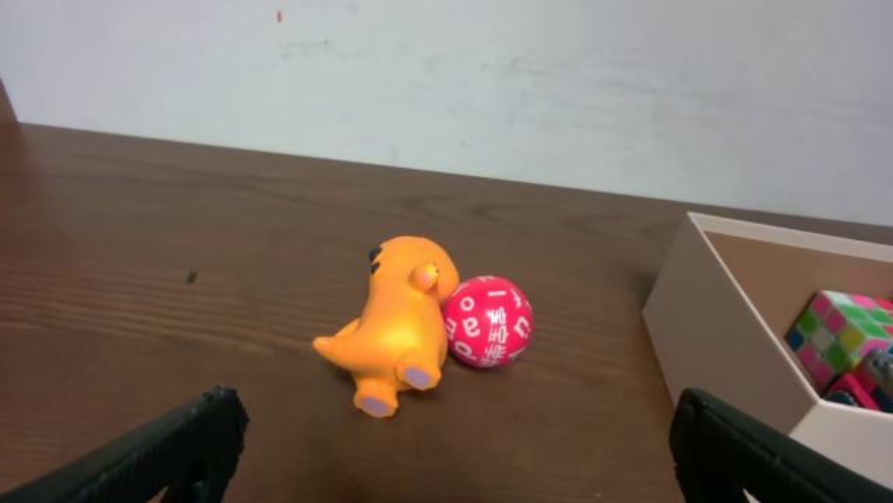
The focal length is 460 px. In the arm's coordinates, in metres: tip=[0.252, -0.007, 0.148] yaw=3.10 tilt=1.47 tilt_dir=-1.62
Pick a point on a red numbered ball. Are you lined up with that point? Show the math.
Red numbered ball: at (489, 313)
Where the gripper would land if it went straight down: below the picture
Error right in the picture ≈ 0.038 m
Error up in the picture ≈ 0.164 m
Picture right, in the arm's axes = (cos(yaw), sin(yaw)) = (cos(3.10), sin(3.10)) = (-0.999, 0.042)
Picture up, in the arm's axes = (-sin(yaw), cos(yaw)) = (-0.042, -0.999)
Move = error right × picture right + error up × picture up = 0.038 × (-0.999, 0.042) + 0.164 × (-0.042, -0.999) = (-0.045, -0.162) m
Goal = tip + move = (0.252, -0.007) + (-0.045, -0.162) = (0.207, -0.169) m
Distance to move = √((-0.045)² + (-0.162)²) = 0.168 m
Lined up (within 0.02 m)? 0.168 ≥ 0.02, so no
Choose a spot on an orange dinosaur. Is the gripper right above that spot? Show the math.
Orange dinosaur: at (388, 347)
Where the gripper would land if it went straight down: below the picture
Error right in the picture ≈ -0.021 m
Error up in the picture ≈ 0.124 m
Picture right, in the arm's axes = (cos(yaw), sin(yaw)) = (cos(3.10), sin(3.10)) = (-0.999, 0.042)
Picture up, in the arm's axes = (-sin(yaw), cos(yaw)) = (-0.042, -0.999)
Move = error right × picture right + error up × picture up = -0.021 × (-0.999, 0.042) + 0.124 × (-0.042, -0.999) = (0.016, -0.125) m
Goal = tip + move = (0.252, -0.007) + (0.016, -0.125) = (0.268, -0.132) m
Distance to move = √(0.016² + (-0.125)²) = 0.126 m
Lined up (within 0.02 m)? 0.126 ≥ 0.02, so no
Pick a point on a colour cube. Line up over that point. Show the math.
Colour cube: at (842, 329)
Where the gripper would land if it went straight down: below the picture
Error right in the picture ≈ 0.306 m
Error up in the picture ≈ 0.191 m
Picture right, in the arm's axes = (cos(yaw), sin(yaw)) = (cos(3.10), sin(3.10)) = (-0.999, 0.042)
Picture up, in the arm's axes = (-sin(yaw), cos(yaw)) = (-0.042, -0.999)
Move = error right × picture right + error up × picture up = 0.306 × (-0.999, 0.042) + 0.191 × (-0.042, -0.999) = (-0.314, -0.178) m
Goal = tip + move = (0.252, -0.007) + (-0.314, -0.178) = (-0.062, -0.185) m
Distance to move = √((-0.314)² + (-0.178)²) = 0.361 m
Lined up to begin with (within 0.02 m)? 0.361 ≥ 0.02, so no
